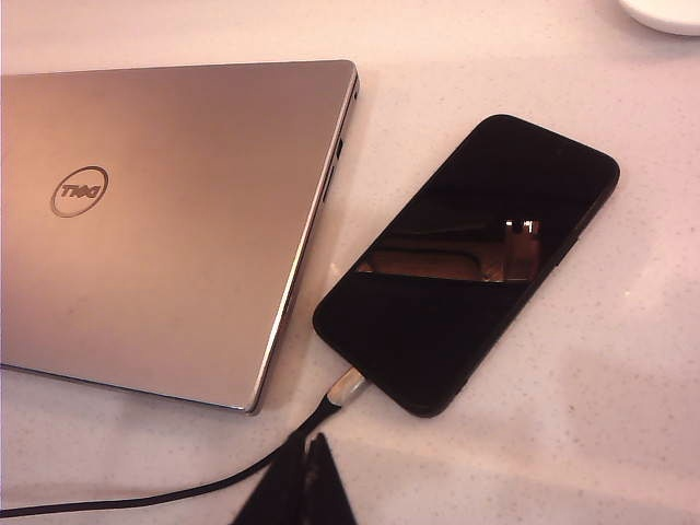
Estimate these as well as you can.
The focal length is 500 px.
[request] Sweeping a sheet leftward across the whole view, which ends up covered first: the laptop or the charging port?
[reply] The charging port
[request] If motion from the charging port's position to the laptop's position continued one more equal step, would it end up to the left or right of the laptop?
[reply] Left
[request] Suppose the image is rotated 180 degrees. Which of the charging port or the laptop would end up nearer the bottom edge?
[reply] The laptop
